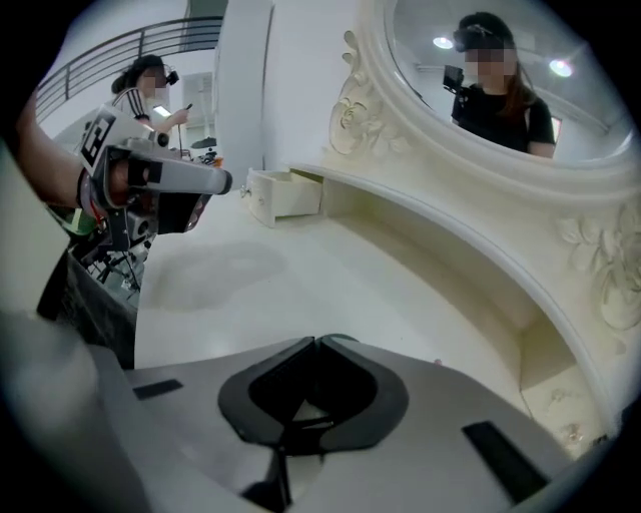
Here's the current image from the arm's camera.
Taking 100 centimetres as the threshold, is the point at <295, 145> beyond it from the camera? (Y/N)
N.

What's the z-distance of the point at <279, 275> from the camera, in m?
0.165 metres.

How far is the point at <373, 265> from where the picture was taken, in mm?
190 millimetres.

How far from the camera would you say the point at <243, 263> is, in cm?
17.7 centimetres.

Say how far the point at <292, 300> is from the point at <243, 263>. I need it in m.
0.085 metres.

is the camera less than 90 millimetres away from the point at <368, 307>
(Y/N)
N.

